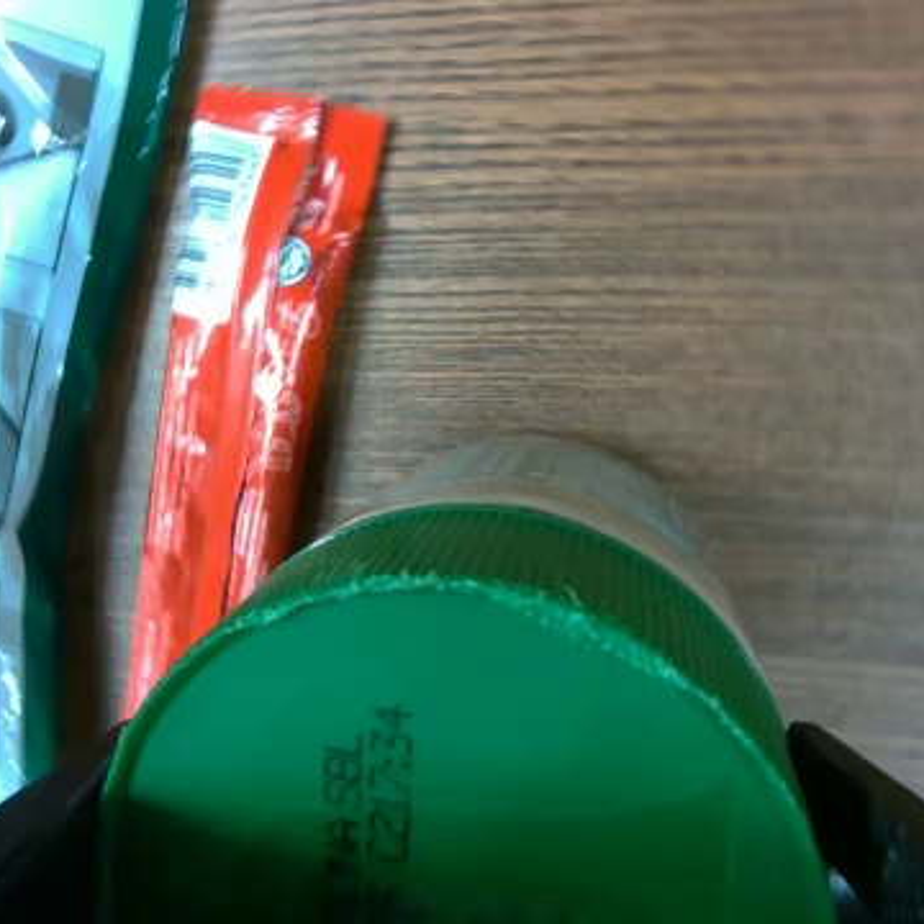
If the gripper travels 0.2 m the way it's pointing, do its fingertips pass the point level with the green packet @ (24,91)?
yes
Assuming the gripper does not move, does the green packet need to slide leftward to line up with it?
no
quick one: in the image, would the round container @ (463,740) go down or up to get to the green packet?
up
i need to know: does the round container @ (463,740) go farther from the camera or closer to the camera when it's moved to the green packet?
farther
To put the round container @ (463,740) where the green packet is, should it go right or left in the photo?
left
